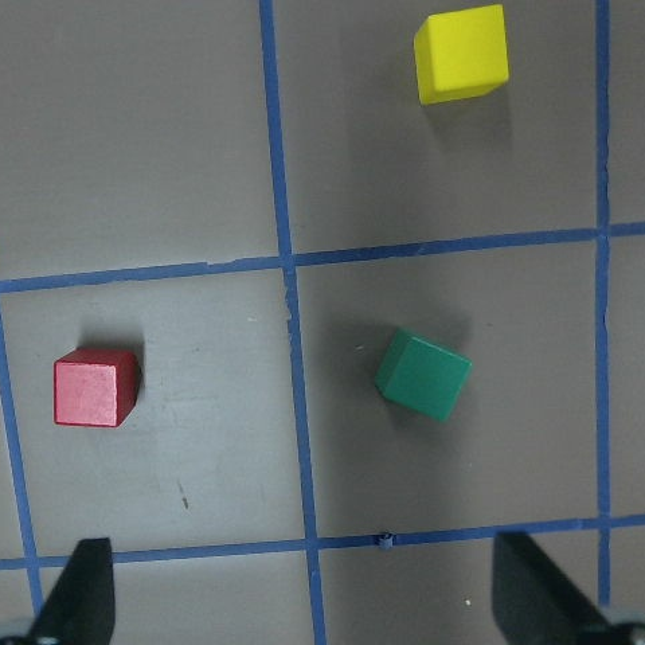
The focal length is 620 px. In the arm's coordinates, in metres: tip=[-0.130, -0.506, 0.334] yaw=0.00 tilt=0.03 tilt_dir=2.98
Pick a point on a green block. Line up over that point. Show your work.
Green block: at (421, 375)
Spot straight below the gripper: (283, 351)
Gap right in the image: about 0.098 m
Gap up in the image: about -0.012 m
Image right, in the arm's axes = (cos(yaw), sin(yaw)) = (cos(0.00), sin(0.00)) = (1.000, 0.000)
Image up, in the arm's axes = (-sin(yaw), cos(yaw)) = (0.000, 1.000)
Move = gap right * image right + gap up * image up = 0.098 * (1.000, 0.000) + (-0.012) * (0.000, 1.000) = (0.098, -0.012) m
Goal = tip + move = (-0.130, -0.506) + (0.098, -0.012) = (-0.032, -0.518) m
Distance to move = sqrt(0.098^2 + (-0.012)^2) = 0.099 m
Lined up before the move (within 0.02 m)? 0.099 >= 0.02, so no
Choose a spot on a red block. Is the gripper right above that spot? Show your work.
Red block: at (94, 379)
Spot straight below the gripper: (283, 351)
Gap right in the image: about -0.138 m
Gap up in the image: about -0.011 m
Image right, in the arm's axes = (cos(yaw), sin(yaw)) = (cos(0.00), sin(0.00)) = (1.000, 0.000)
Image up, in the arm's axes = (-sin(yaw), cos(yaw)) = (0.000, 1.000)
Move = gap right * image right + gap up * image up = -0.138 * (1.000, 0.000) + (-0.011) * (0.000, 1.000) = (-0.138, -0.011) m
Goal = tip + move = (-0.130, -0.506) + (-0.138, -0.011) = (-0.268, -0.517) m
Distance to move = sqrt((-0.138)^2 + (-0.011)^2) = 0.138 m
Lined up (within 0.02 m)? 0.138 >= 0.02, so no
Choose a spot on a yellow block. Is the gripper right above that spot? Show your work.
Yellow block: at (458, 46)
Spot straight below the gripper: (283, 351)
Gap right in the image: about 0.119 m
Gap up in the image: about 0.211 m
Image right, in the arm's axes = (cos(yaw), sin(yaw)) = (cos(0.00), sin(0.00)) = (1.000, 0.000)
Image up, in the arm's axes = (-sin(yaw), cos(yaw)) = (0.000, 1.000)
Move = gap right * image right + gap up * image up = 0.119 * (1.000, 0.000) + 0.211 * (0.000, 1.000) = (0.119, 0.211) m
Goal = tip + move = (-0.130, -0.506) + (0.119, 0.211) = (-0.011, -0.295) m
Distance to move = sqrt(0.119^2 + 0.211^2) = 0.242 m
Lined up (within 0.02 m)? 0.242 >= 0.02, so no
